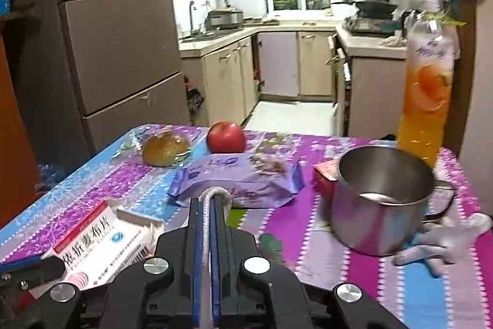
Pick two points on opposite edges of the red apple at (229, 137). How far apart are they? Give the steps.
Real size ~ 7.3 cm
Opposite edges: (205, 137), (245, 137)
Size in the image = 245 - 205 = 40 px
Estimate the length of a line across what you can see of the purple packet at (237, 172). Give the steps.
Real size ~ 8.5 cm
Opposite edges: (234, 207), (239, 153)
Size in the image = sqrt((239 - 234)**2 + (207 - 153)**2) = 54 px
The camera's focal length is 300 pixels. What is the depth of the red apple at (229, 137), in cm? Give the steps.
Distance from the camera = focal length * real size / size in the image = 300 * 7.3 / 40 = 54.8 cm
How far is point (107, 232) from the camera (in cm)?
22.6
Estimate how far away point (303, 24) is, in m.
2.812
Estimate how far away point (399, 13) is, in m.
1.747
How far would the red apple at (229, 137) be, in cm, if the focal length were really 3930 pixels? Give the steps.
Distance from the camera = focal length * real size / size in the image = 3930 * 7.3 / 40 = 717.2 cm
